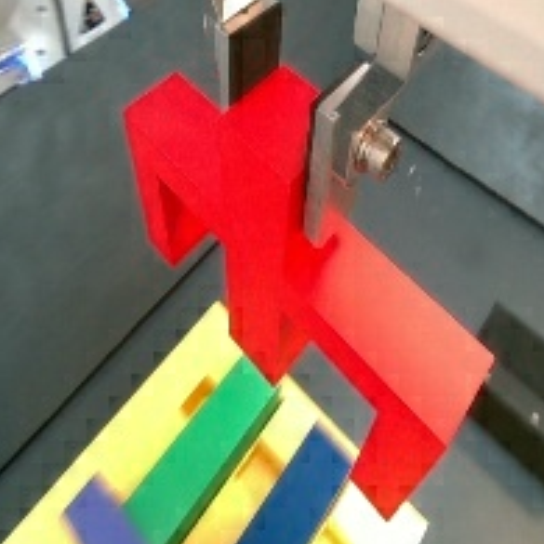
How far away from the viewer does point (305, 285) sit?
15.3 cm
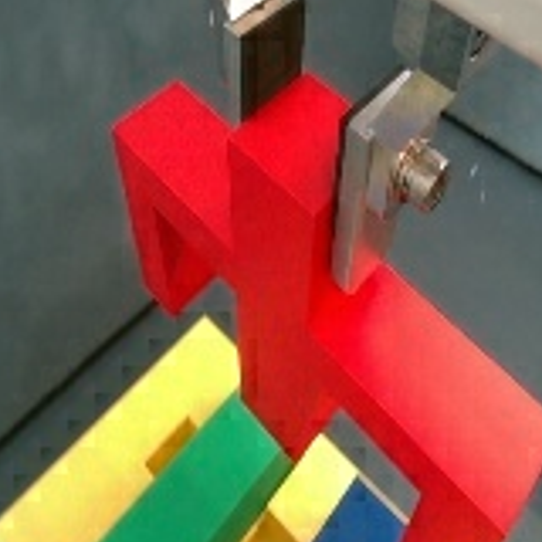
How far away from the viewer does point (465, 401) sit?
13.8 cm
